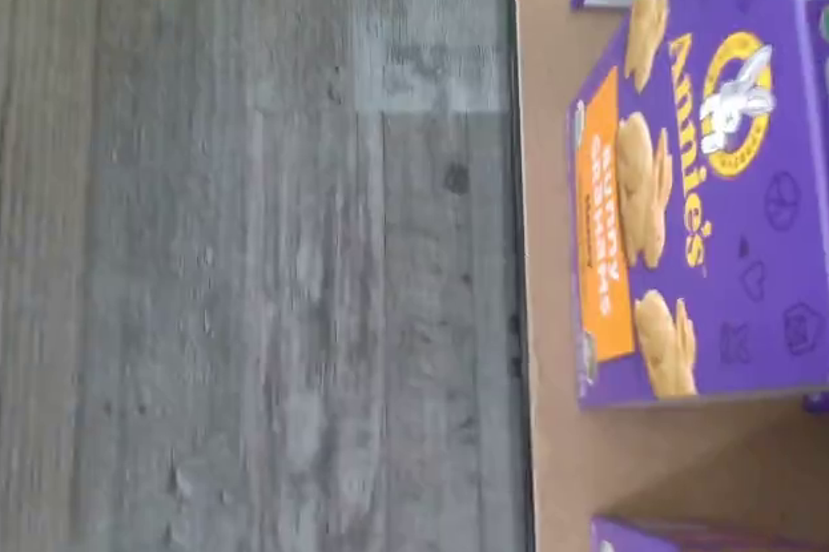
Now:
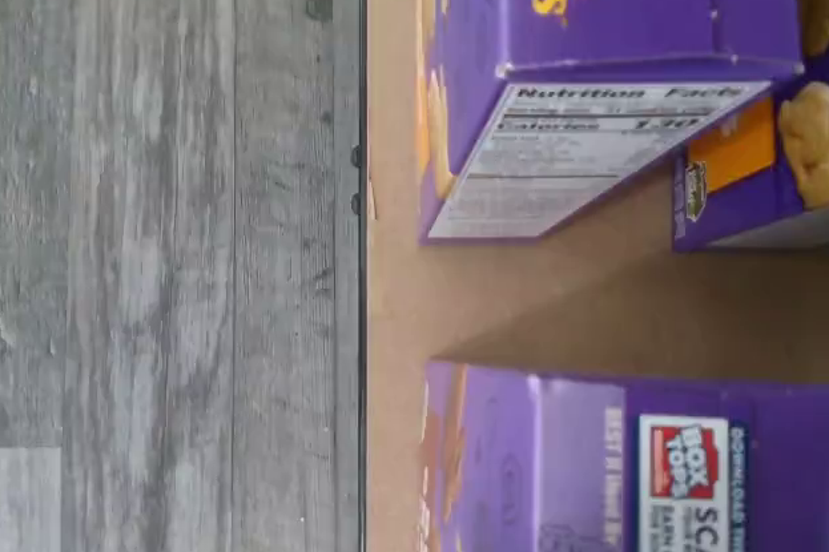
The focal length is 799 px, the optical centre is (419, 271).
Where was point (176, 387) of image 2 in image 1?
[337, 533]
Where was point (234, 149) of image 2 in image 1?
[386, 309]
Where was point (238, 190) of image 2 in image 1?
[390, 346]
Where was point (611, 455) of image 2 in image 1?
out of view
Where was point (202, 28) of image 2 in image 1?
[356, 202]
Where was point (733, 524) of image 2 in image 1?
out of view
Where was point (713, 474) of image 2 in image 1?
out of view
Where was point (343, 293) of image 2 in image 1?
[487, 441]
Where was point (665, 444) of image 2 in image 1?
out of view
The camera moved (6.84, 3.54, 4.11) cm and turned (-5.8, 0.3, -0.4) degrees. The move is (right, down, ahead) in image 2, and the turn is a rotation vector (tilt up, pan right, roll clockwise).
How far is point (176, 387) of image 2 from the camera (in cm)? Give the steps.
In image 1: (337, 533)
Lens distortion: small
Without the rotation = (337, 533) rotated by (5.8, -0.3, 0.4) degrees = (334, 446)
Shift in x = 334 - 176 = 158 px
Pixels from centre = 334 - 419 = -85 px
Depth = (focal length * move right - pixels from centre * move ahead) / shift = (799 * 6.84 - (-85) * 4.11) / 158 = (5465.16 - (-349.35)) / 158 = 5814.51 / 158 = 36.8 cm
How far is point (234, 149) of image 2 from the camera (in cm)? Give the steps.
In image 1: (386, 309)
Lens distortion: small
Without the rotation = (386, 309) rotated by (5.8, -0.3, 0.4) degrees = (382, 228)
Shift in x = 382 - 234 = 148 px
Pixels from centre = 382 - 419 = -37 px
Depth = (focal length * move right - pixels from centre * move ahead) / shift = (799 * 6.84 - (-37) * 4.11) / 148 = (5465.16 - (-152.07)) / 148 = 5617.23 / 148 = 38.0 cm
